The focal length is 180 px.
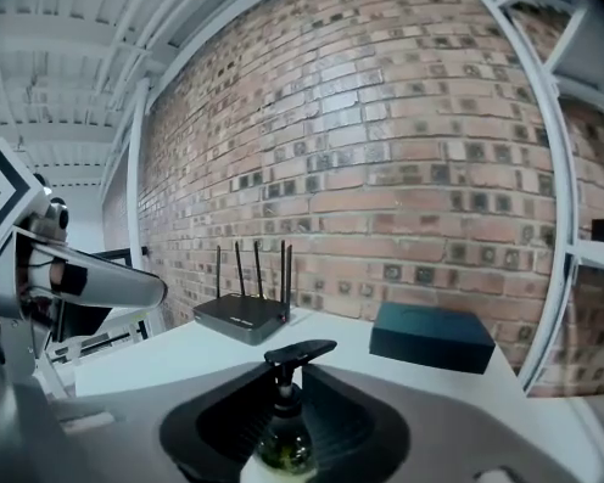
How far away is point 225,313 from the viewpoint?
430 mm

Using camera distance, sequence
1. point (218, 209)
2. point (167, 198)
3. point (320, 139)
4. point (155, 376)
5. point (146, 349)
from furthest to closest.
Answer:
point (167, 198), point (218, 209), point (320, 139), point (146, 349), point (155, 376)

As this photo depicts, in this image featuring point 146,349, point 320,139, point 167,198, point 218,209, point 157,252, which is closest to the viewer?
point 146,349

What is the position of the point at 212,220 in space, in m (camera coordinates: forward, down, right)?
(0.789, -0.103, -0.404)

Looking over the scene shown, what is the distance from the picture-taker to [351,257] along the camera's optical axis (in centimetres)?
49.3

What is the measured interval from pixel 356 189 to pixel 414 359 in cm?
41.5

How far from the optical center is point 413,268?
41.4cm

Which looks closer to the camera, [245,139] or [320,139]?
[320,139]

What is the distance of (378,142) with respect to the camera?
0.44 meters

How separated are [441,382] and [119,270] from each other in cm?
45.5

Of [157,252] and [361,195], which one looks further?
[157,252]

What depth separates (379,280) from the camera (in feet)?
1.50

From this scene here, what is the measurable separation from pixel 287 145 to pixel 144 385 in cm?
71.5

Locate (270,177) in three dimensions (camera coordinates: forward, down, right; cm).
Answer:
(61.3, -22.0, -10.2)

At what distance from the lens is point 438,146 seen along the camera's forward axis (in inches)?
14.67

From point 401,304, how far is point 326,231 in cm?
27.6

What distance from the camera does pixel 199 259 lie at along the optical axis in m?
0.87

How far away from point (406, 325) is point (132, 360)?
1.931 feet

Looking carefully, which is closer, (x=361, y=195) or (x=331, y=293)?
(x=361, y=195)

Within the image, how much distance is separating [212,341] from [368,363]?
35.2cm

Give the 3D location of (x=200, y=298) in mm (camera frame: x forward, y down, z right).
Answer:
(901, 307, -566)

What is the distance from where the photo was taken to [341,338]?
15.47 inches

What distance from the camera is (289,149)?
573 mm
